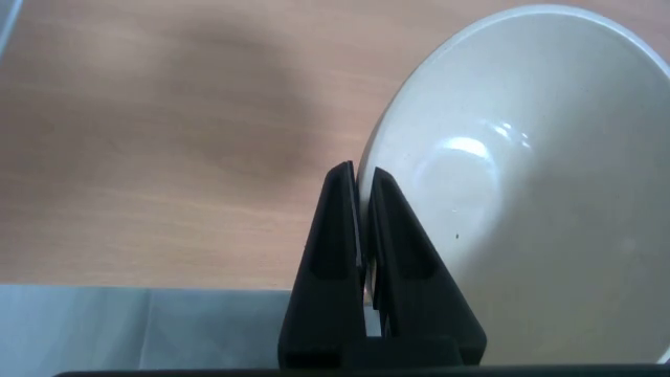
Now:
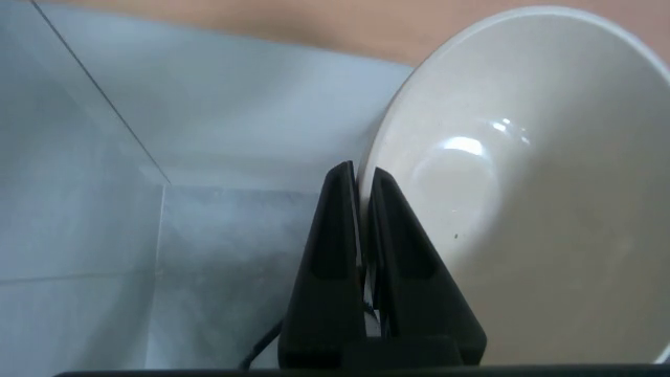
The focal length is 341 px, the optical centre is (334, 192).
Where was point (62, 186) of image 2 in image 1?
[46, 315]
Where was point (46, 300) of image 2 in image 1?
out of view
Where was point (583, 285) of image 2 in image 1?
out of view
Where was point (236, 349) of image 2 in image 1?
out of view
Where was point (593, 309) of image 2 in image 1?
out of view
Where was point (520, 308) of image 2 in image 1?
out of view
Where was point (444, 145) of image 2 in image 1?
moved
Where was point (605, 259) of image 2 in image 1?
out of view
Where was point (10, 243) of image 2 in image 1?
out of view
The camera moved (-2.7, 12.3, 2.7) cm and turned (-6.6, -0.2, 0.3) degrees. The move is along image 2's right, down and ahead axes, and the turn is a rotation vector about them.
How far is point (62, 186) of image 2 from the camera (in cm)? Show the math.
In image 1: (46, 315)
Lens distortion: small
Without the rotation = (46, 315) rotated by (6.6, 0.2, -0.3) degrees = (58, 273)
Shift in y = 273 − 186 = 87 px
Pixels from centre = 273 − 192 = 81 px
Depth = (focal length × move down − pixels from centre × move ahead) / shift = (341 × 12.3 − 81 × 2.7) / 87 = (4194.3 − 218.7) / 87 = 3975.6 / 87 = 45.7 cm
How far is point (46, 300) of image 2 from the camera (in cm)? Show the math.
In image 1: out of view, so can't triangulate
Estimated depth ≈ 43.4 cm
